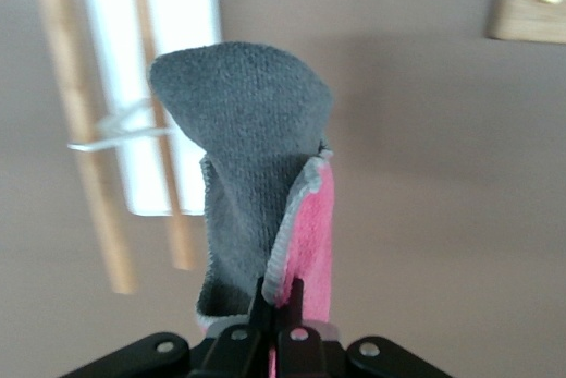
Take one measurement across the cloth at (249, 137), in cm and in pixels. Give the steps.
Physical span ≈ 9.2 cm
Edge pixels: (231, 42), (283, 303)
Apparent span = √((283 − 231)² + (303 − 42)²) = 266 px
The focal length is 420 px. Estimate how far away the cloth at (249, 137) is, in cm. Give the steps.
Distance from the camera = focal length × physical span / apparent span = 420 × 9.2 / 266 = 14.5 cm
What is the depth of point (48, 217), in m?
0.447
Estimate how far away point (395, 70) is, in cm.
38.9
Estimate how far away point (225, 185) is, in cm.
15.9
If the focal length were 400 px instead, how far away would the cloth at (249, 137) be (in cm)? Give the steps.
Distance from the camera = focal length × physical span / apparent span = 400 × 9.2 / 266 = 13.8 cm
